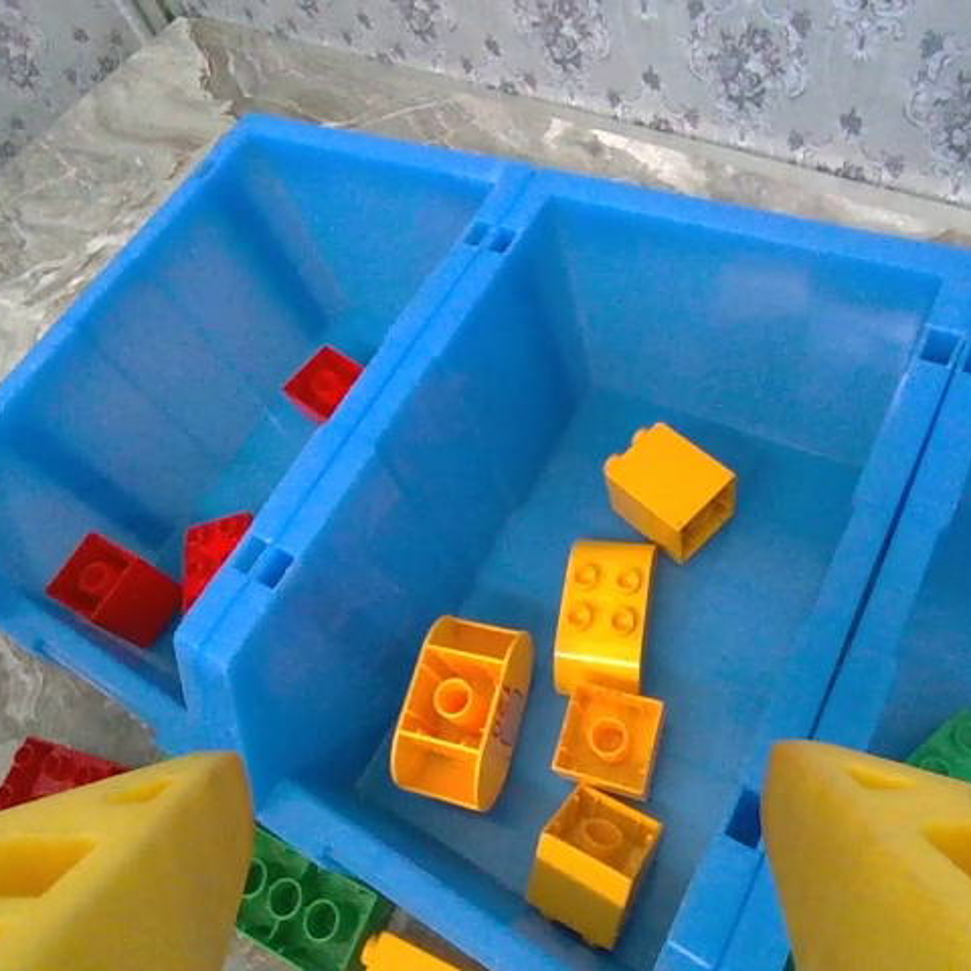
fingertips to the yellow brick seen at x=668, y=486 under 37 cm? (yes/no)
Yes.
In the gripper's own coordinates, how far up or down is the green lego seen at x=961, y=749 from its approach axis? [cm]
Down by 10.6 cm.
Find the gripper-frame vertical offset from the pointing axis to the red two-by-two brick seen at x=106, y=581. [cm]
Down by 10.6 cm.
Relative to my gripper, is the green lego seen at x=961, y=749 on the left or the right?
Right.
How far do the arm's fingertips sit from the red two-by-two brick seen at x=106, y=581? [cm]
Approx. 29.0 cm.
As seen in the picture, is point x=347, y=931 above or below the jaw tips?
Below.
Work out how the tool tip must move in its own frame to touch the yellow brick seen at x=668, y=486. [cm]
Right by 6.4 cm, down by 5.6 cm and forward by 20.1 cm.
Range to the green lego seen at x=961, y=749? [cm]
Approx. 24.4 cm.
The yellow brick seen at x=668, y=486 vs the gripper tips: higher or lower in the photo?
Higher.
